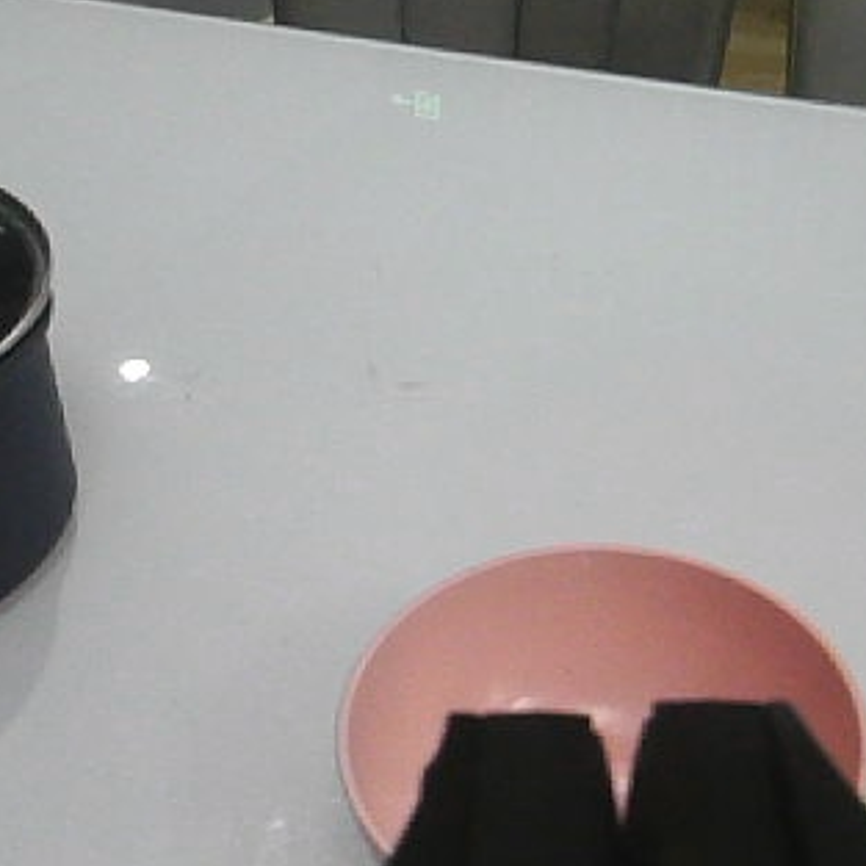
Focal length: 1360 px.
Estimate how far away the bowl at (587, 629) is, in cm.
36.8
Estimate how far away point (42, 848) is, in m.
0.381
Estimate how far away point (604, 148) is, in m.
0.799
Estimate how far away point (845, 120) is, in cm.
84.6
